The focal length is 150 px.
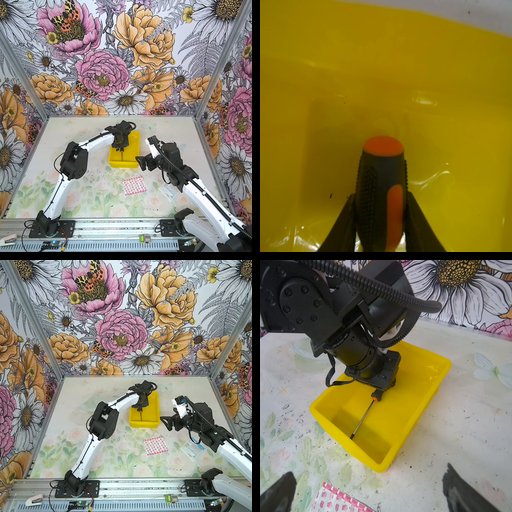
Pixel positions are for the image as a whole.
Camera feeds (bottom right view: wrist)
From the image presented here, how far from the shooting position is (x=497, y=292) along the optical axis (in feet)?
1.370

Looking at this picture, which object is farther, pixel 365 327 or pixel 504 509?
pixel 504 509

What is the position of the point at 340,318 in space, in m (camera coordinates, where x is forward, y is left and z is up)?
(0.156, 0.048, 0.066)

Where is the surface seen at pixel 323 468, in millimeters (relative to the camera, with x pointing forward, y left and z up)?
(280, 125, -152)

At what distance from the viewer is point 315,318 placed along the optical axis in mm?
138

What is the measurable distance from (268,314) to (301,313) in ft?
0.087

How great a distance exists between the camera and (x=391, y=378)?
0.871 ft

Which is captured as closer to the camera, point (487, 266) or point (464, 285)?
point (487, 266)

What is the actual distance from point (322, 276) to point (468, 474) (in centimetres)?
33.0

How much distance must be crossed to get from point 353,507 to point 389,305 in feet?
0.951

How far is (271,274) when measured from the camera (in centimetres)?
10.7

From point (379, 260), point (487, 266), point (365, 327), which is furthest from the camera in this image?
point (487, 266)

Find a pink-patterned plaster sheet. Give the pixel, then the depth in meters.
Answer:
(342, 505), 0.244 meters

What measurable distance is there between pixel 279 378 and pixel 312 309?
396 mm

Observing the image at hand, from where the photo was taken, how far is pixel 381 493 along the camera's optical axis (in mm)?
254

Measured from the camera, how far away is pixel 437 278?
0.460 meters

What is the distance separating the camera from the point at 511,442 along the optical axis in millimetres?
292

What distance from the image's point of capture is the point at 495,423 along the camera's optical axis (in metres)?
0.314

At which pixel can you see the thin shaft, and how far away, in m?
(363, 417), 0.328 m
